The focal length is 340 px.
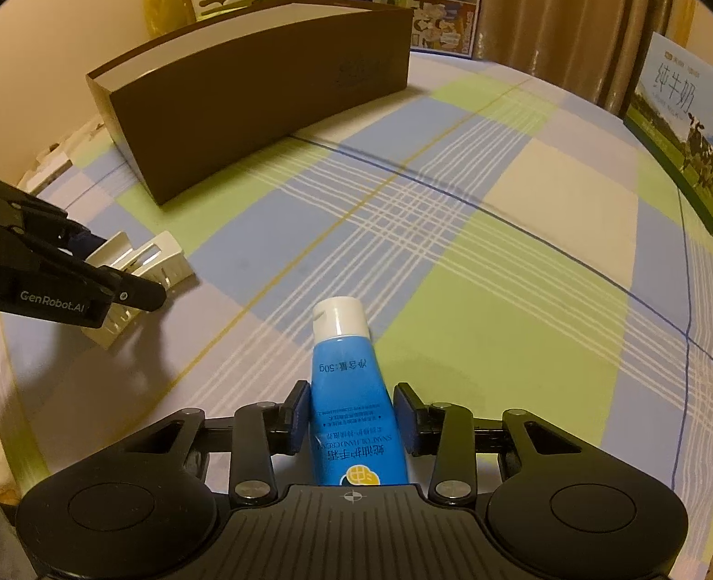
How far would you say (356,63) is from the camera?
0.31 meters

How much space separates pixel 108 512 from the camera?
0.126 feet

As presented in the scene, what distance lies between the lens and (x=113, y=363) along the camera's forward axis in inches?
6.48

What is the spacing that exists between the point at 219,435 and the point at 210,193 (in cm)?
22.7

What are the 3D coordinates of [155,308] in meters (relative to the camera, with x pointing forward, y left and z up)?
(0.174, 0.116, -0.009)

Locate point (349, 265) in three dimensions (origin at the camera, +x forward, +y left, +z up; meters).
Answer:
(0.209, 0.004, 0.015)

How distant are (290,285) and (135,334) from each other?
103 mm

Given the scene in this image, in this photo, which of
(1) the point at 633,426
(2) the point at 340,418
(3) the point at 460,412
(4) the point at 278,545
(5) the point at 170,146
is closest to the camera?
(4) the point at 278,545

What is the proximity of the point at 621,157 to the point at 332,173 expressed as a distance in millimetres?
382

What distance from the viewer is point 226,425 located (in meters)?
0.09

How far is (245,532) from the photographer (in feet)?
0.14

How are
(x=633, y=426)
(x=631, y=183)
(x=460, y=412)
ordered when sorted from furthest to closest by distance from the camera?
(x=631, y=183) > (x=633, y=426) > (x=460, y=412)

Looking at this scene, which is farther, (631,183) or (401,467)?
(631,183)

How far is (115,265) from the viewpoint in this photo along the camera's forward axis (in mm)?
175

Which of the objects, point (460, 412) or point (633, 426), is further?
point (633, 426)

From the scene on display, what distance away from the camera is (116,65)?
0.29 metres

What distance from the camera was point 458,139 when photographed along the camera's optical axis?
1.011ft

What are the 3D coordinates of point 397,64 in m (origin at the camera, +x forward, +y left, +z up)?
(0.346, -0.050, 0.272)

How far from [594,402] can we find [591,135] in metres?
0.39

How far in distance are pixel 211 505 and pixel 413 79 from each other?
49.9cm

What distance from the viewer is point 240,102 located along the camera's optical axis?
0.824 feet

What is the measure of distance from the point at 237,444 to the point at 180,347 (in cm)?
12.3

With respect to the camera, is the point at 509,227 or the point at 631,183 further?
the point at 631,183
